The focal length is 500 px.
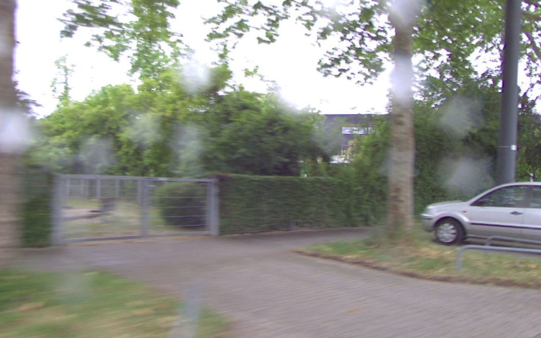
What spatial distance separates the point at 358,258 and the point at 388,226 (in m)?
1.36

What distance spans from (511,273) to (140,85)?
1546 centimetres

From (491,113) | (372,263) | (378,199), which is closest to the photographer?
(372,263)

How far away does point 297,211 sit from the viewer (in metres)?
13.0

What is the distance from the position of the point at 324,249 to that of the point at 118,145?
18.0 meters

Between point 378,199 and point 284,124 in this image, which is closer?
point 378,199

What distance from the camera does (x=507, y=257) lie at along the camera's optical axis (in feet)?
30.2

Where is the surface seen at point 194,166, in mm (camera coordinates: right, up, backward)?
(-2020, 45, -13104)

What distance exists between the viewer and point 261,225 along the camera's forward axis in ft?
40.2

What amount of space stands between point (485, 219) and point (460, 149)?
8.14 metres

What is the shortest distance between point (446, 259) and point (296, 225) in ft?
16.4

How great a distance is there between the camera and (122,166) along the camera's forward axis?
2633 cm

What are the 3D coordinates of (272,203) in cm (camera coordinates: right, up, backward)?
(4, -82, -1244)

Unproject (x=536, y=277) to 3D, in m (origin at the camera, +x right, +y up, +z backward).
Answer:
(3.99, -1.58, -7.78)

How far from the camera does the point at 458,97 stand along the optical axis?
18344 millimetres

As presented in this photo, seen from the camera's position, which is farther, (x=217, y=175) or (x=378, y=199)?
(x=378, y=199)

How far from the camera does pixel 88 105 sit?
25.7 meters

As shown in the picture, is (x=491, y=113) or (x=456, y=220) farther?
(x=491, y=113)

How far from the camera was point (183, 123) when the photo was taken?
63.3 feet

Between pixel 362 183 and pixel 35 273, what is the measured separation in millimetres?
10771

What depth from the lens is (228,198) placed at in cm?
1145

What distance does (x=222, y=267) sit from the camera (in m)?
7.51

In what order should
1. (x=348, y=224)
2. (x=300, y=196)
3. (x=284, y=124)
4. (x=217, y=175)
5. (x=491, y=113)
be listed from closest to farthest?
(x=217, y=175) < (x=300, y=196) < (x=348, y=224) < (x=284, y=124) < (x=491, y=113)
